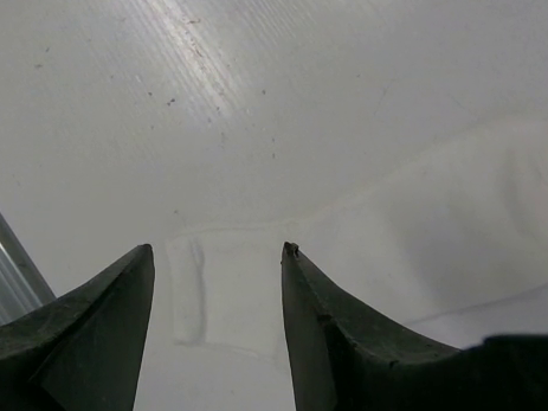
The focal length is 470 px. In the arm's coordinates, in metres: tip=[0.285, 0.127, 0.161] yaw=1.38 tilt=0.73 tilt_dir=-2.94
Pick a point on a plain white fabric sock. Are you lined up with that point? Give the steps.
Plain white fabric sock: at (487, 218)
Where the gripper would land if lowered vertically: (305, 180)
Gap right in the image ≈ 0.103 m
Gap up in the image ≈ -0.016 m
Image right, in the arm's axes = (cos(yaw), sin(yaw)) = (cos(1.38), sin(1.38)) = (0.190, 0.982)
Image up, in the arm's axes = (-sin(yaw), cos(yaw)) = (-0.982, 0.190)
Move = gap right * image right + gap up * image up = 0.103 * (0.190, 0.982) + (-0.016) * (-0.982, 0.190) = (0.035, 0.098) m
Goal = tip + move = (0.285, 0.127) + (0.035, 0.098) = (0.320, 0.225) m
Distance to move = sqrt(0.035^2 + 0.098^2) = 0.104 m
Lined up (within 0.02 m)? 0.104 >= 0.02, so no
